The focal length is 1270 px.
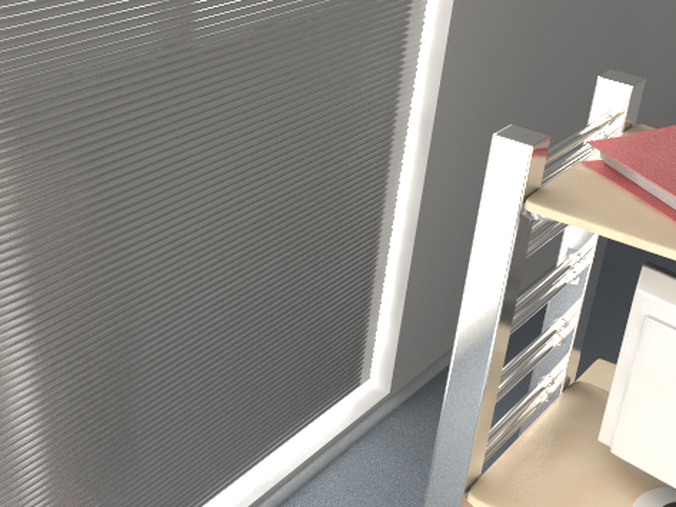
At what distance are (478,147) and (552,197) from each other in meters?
2.11

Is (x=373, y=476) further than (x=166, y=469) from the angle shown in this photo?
Yes

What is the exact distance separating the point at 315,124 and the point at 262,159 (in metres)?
0.24

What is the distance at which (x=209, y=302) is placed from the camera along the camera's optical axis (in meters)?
3.14

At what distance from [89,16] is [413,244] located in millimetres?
1760

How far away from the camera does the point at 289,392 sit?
370cm

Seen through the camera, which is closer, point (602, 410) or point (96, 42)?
point (96, 42)

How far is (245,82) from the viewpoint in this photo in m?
2.97

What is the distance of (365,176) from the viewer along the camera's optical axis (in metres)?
3.68

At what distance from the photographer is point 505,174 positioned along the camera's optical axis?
2.06 meters

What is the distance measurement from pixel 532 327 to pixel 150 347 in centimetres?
222

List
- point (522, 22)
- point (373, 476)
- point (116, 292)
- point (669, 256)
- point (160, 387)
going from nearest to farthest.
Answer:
1. point (669, 256)
2. point (116, 292)
3. point (160, 387)
4. point (373, 476)
5. point (522, 22)

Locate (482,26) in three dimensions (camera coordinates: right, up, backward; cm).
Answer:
(44, 69, -388)

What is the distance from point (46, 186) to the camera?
2469mm

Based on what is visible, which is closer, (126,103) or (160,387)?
(126,103)

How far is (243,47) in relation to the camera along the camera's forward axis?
2911mm

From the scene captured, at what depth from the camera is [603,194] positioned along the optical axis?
211 cm

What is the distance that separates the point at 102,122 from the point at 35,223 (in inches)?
9.9

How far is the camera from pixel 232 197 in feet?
10.1

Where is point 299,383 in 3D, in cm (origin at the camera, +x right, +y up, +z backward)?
(-11, -39, -375)

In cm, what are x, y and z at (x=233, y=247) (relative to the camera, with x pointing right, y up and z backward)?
(-26, 1, -316)

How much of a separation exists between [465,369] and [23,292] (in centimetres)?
91

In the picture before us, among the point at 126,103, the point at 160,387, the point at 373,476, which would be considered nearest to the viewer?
the point at 126,103
